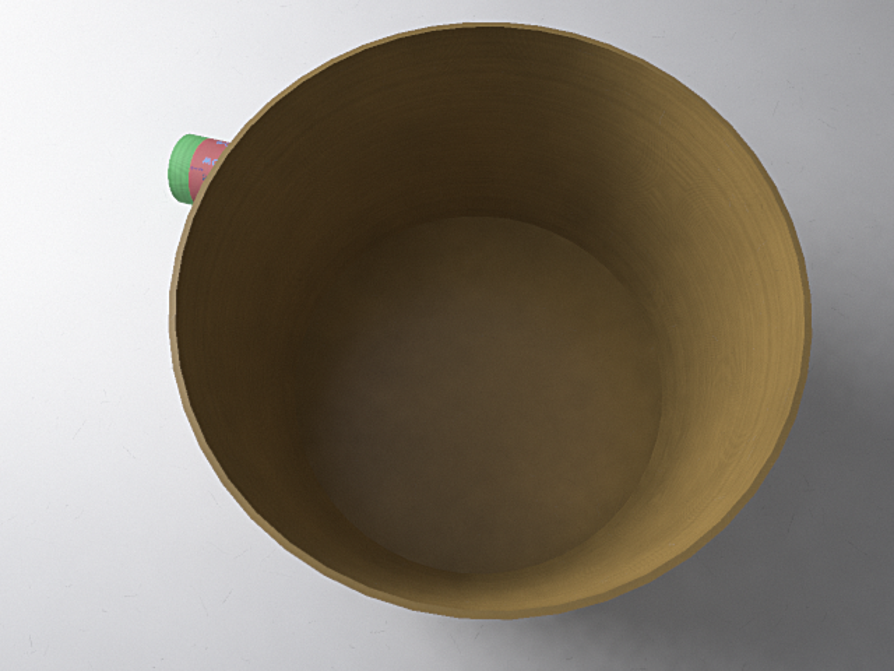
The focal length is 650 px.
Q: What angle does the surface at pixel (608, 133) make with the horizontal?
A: 88°
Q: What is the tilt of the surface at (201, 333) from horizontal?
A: 89°
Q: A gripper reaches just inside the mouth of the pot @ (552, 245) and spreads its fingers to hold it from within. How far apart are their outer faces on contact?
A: 0.252 meters
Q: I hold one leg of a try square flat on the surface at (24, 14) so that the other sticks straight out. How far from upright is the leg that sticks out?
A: 0°
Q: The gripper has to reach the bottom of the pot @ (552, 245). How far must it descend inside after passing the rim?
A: 0.167 meters
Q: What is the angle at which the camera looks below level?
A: 71°
